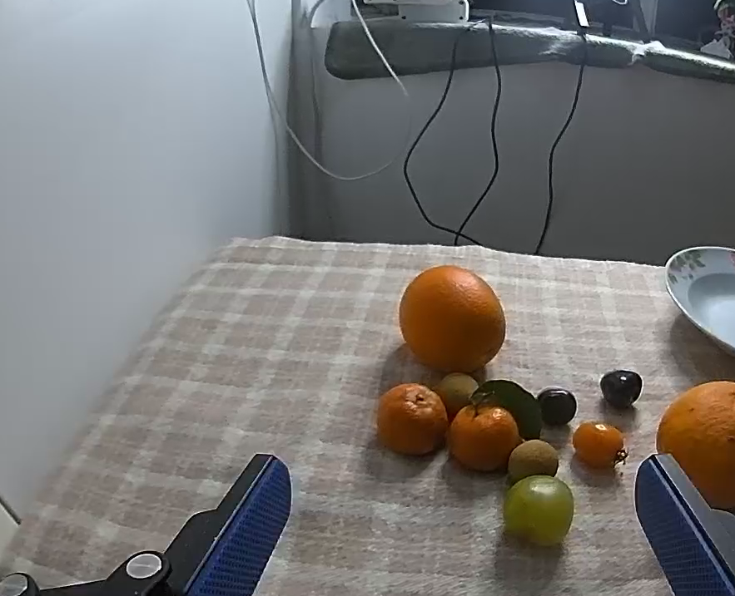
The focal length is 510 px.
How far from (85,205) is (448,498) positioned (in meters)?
0.303

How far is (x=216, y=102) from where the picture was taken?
487 millimetres

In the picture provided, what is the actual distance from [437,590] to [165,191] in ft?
1.237

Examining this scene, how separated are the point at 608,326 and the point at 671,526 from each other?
0.304m

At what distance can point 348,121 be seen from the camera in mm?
703

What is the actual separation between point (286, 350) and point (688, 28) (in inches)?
55.49

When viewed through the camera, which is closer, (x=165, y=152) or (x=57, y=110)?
(x=57, y=110)

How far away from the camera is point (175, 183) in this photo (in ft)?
1.428

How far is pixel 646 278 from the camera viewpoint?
1.348 ft

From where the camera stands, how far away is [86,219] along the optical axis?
1.060 ft

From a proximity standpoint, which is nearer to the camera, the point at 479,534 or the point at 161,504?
the point at 479,534

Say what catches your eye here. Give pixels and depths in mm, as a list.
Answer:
- small orange tomato (598, 441): 243 mm
- green grape (538, 508): 202 mm

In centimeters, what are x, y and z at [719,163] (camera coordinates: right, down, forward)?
(50.8, -21.0, 60.6)

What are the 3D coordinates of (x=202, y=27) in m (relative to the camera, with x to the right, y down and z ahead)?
(-0.170, -0.260, 0.430)

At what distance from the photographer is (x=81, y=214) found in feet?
1.041

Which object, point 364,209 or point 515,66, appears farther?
point 364,209

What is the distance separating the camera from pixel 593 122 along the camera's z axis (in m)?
0.626

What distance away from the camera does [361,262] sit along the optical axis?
0.451 m
